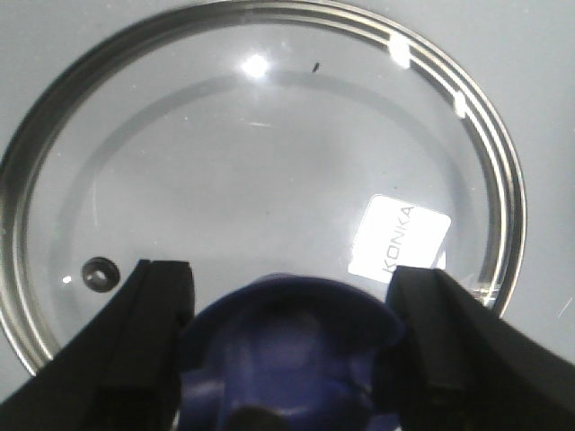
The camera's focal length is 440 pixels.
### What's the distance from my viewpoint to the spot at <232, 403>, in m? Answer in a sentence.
The spot at <232, 403> is at a depth of 0.098 meters.

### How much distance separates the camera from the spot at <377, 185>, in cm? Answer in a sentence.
Along the camera's viewing axis, the spot at <377, 185> is 16.7 centimeters out.

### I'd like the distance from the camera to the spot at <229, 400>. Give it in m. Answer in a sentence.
Looking through the camera, the spot at <229, 400> is about 0.098 meters away.

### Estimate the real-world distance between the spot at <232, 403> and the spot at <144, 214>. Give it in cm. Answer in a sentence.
As the crow flies, the spot at <232, 403> to the spot at <144, 214> is 8.9 centimeters.

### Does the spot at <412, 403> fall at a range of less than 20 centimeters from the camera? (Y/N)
Y

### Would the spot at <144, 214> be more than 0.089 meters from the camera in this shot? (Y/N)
Y

